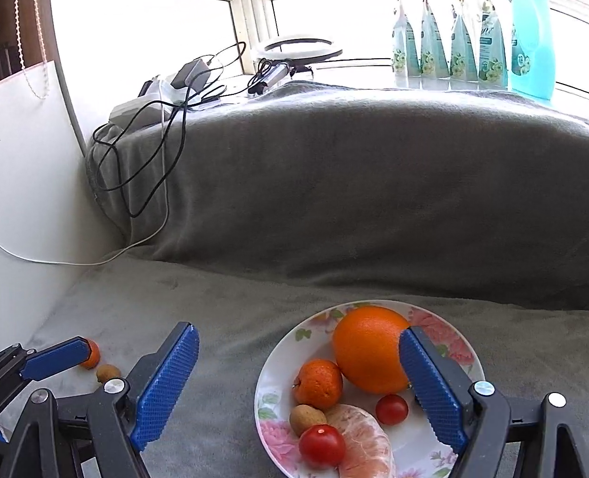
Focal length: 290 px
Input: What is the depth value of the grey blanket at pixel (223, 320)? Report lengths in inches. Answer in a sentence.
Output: The depth of the grey blanket at pixel (223, 320) is 12.1 in.
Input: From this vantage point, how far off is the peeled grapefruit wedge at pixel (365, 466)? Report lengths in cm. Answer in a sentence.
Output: From the lens, the peeled grapefruit wedge at pixel (365, 466) is about 13.4 cm away.
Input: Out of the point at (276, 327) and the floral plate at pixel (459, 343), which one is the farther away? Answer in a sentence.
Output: Of the point at (276, 327) and the floral plate at pixel (459, 343), the camera is farther from the point at (276, 327).
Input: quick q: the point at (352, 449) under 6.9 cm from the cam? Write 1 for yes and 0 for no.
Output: 0
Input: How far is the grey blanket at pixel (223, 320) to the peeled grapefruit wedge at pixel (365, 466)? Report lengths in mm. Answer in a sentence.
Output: Between the grey blanket at pixel (223, 320) and the peeled grapefruit wedge at pixel (365, 466), the distance is 217 mm.
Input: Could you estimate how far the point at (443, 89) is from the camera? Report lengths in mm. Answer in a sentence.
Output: The point at (443, 89) has a depth from the camera of 476 mm.
